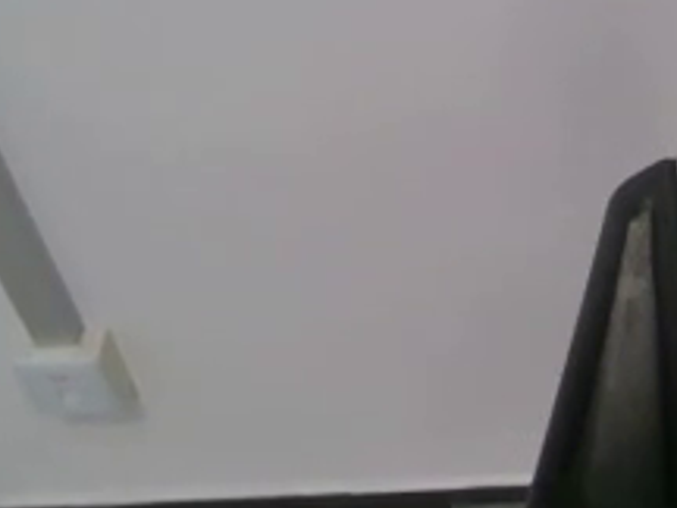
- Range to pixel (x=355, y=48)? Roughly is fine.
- Looks like 75cm.
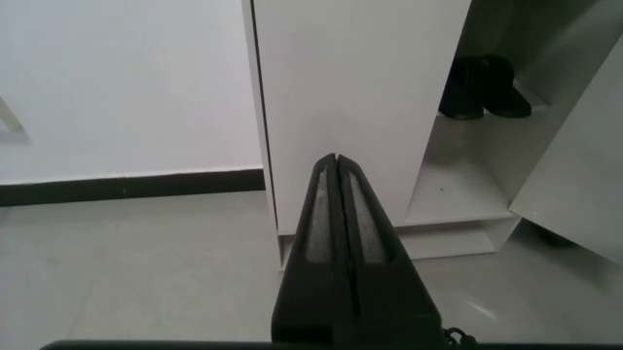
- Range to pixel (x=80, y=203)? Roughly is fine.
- Looks like 94cm.
